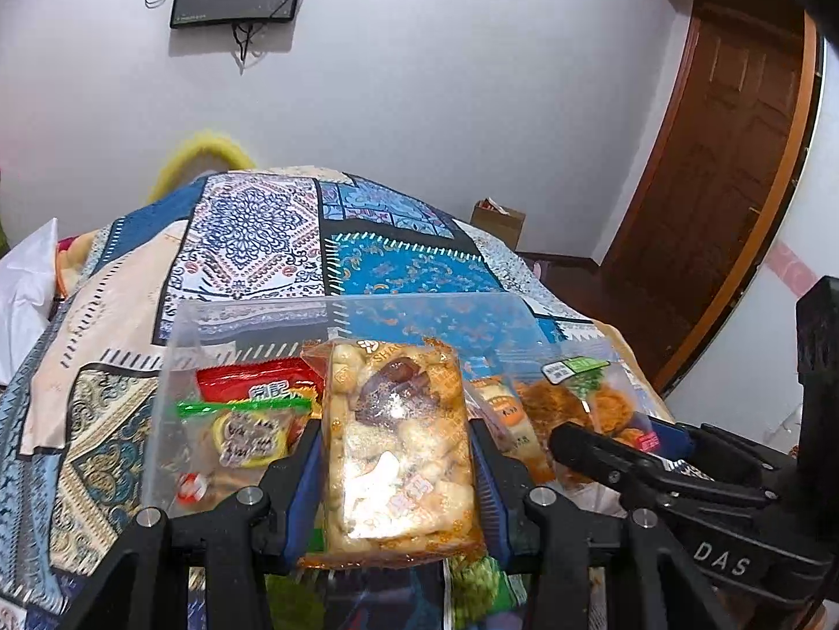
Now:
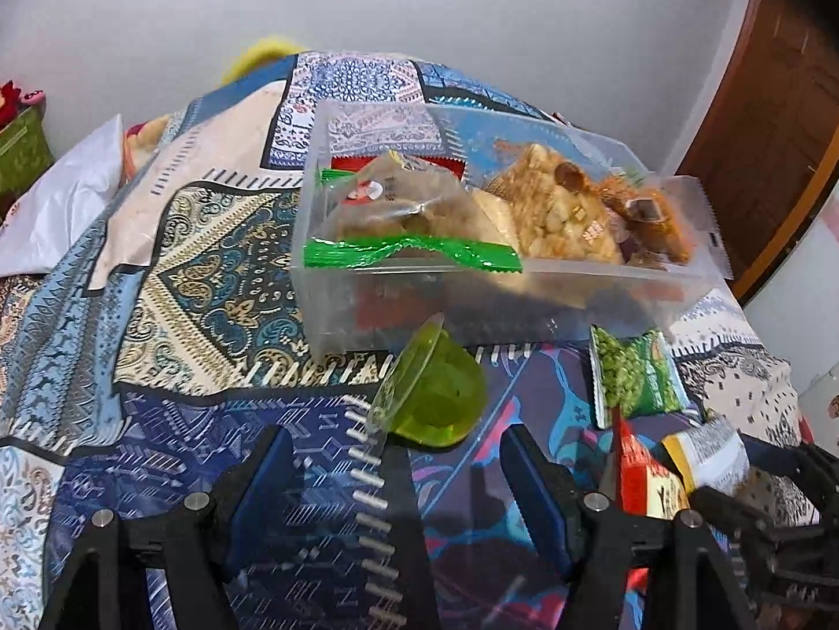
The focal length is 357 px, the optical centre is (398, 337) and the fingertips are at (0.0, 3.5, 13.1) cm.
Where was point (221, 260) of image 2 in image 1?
[120, 453]
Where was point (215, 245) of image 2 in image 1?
[115, 434]
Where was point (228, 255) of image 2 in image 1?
[125, 449]
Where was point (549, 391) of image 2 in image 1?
[396, 607]
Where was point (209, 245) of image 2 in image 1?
[110, 433]
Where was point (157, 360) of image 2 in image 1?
[78, 550]
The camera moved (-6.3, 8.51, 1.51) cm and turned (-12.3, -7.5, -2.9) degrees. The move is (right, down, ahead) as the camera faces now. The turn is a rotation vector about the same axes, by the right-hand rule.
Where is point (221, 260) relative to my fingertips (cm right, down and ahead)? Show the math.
Same point in image 1: (120, 453)
Lens distortion: too large to triangulate
Depth ≈ 22.2 cm
Right of the camera ≈ -12.2 cm
Down from the camera ≈ -5.4 cm
Offset = (right, down, depth) - fingertips = (-12.2, -5.4, 22.2) - (0.0, 3.5, 13.1) = (-12.2, -8.9, 9.1) cm
Between the fingers? no
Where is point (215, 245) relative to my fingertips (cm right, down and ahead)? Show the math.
Same point in image 1: (115, 434)
Lens distortion: too large to triangulate
Depth ≈ 23.1 cm
Right of the camera ≈ -13.4 cm
Down from the camera ≈ -6.7 cm
Offset = (right, down, depth) - fingertips = (-13.4, -6.7, 23.1) - (0.0, 3.5, 13.1) = (-13.4, -10.2, 10.0) cm
Between the fingers? no
